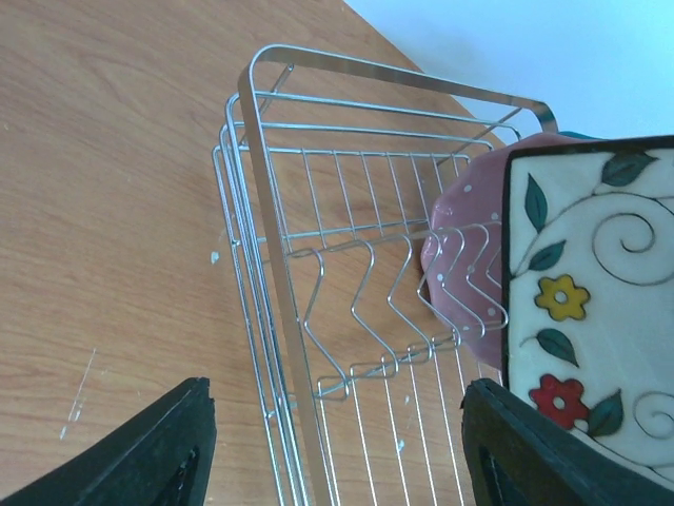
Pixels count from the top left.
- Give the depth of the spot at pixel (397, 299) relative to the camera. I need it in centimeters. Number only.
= 37.1
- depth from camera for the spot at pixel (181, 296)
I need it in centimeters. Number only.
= 26.0
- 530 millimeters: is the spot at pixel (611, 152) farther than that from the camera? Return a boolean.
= false
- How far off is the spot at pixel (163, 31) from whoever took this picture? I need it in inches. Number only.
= 11.1
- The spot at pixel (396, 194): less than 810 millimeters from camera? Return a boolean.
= true
